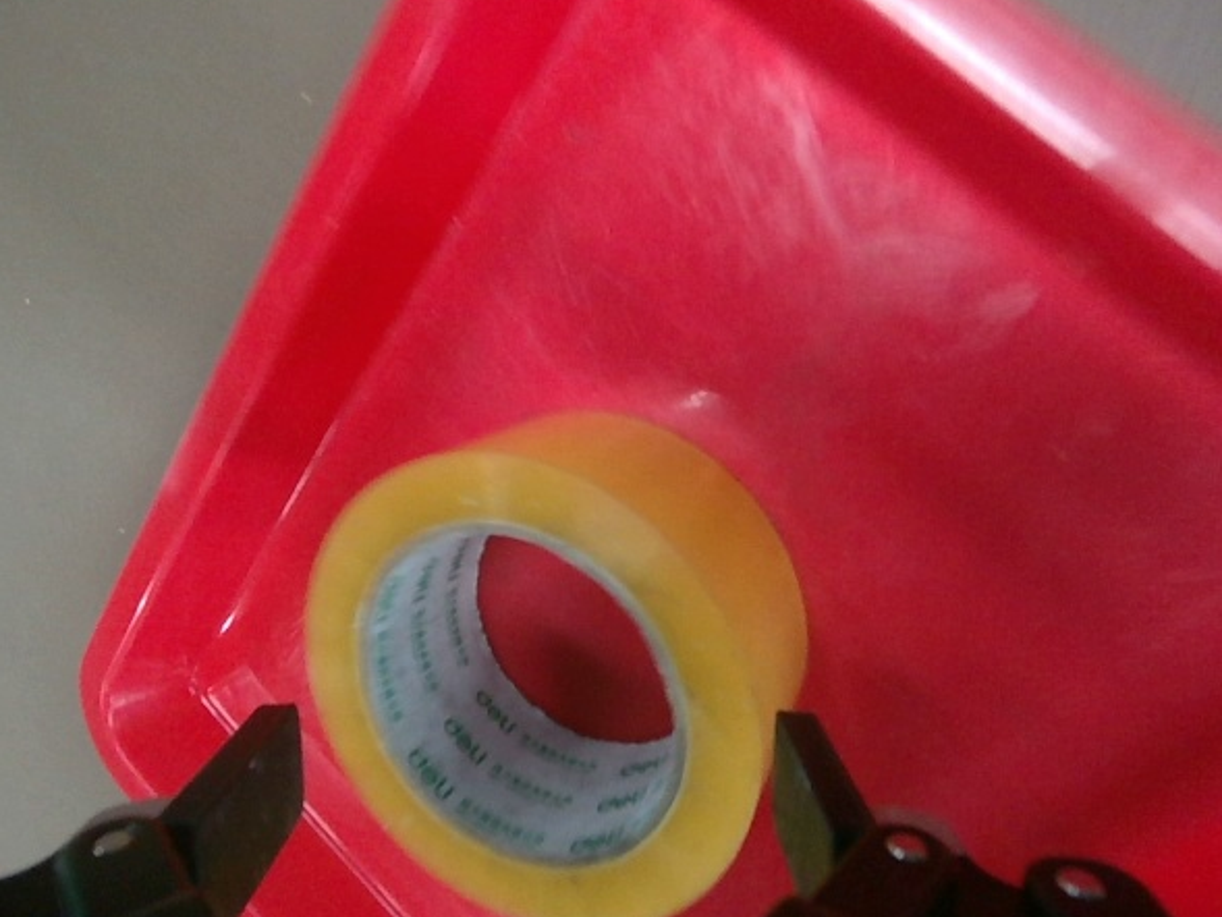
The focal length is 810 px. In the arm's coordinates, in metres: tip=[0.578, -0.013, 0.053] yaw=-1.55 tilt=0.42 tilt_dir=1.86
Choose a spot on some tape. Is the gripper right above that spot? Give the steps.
Tape: pixel (567, 828)
Spot straight below the gripper: (639, 617)
Gap right in the picture ≈ -0.004 m
Gap up in the picture ≈ -0.039 m
Picture right, in the arm's axes = (cos(yaw), sin(yaw)) = (cos(-1.55), sin(-1.55)) = (0.021, -1.000)
Picture up, in the arm's axes = (-sin(yaw), cos(yaw)) = (1.000, 0.021)
Move = gap right · picture right + gap up · picture up = -0.004 · (0.021, -1.000) + (-0.039) · (1.000, 0.021) = (-0.039, 0.003) m
New position = tip + move = (0.578, -0.013) + (-0.039, 0.003) = (0.539, -0.010) m
Distance to move = √((-0.039)² + 0.003²) = 0.039 m
Lined up (within 0.02 m)? 0.039 ≥ 0.02, so no
